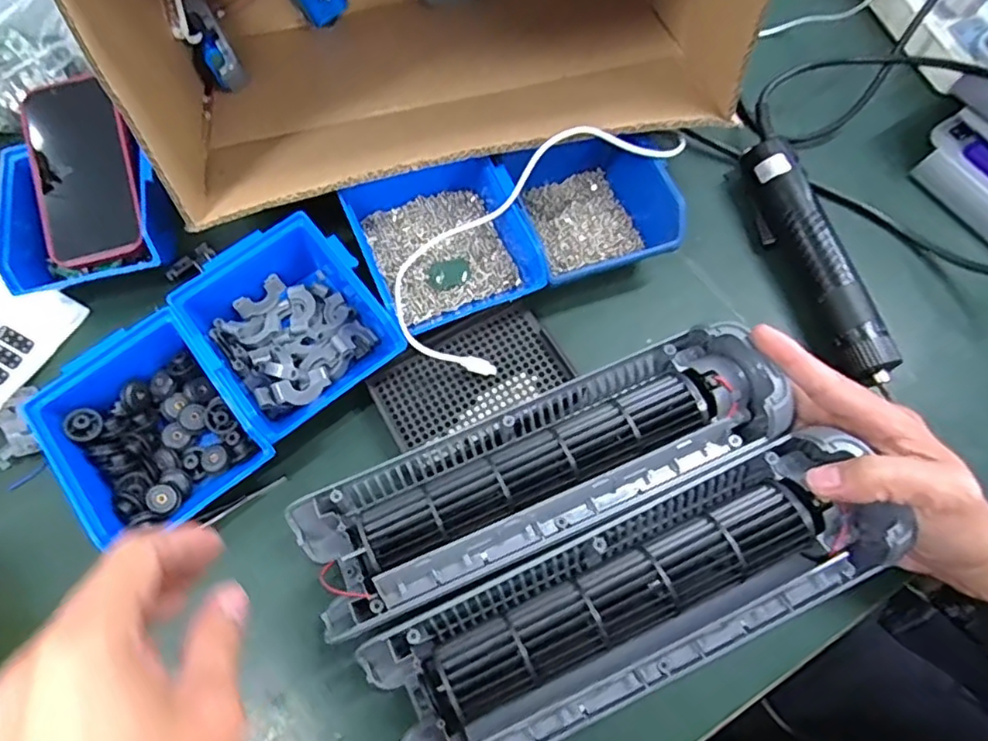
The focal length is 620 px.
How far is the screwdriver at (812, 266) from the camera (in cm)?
45.9
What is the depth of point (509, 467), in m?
0.358
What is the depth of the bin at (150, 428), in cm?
42.9
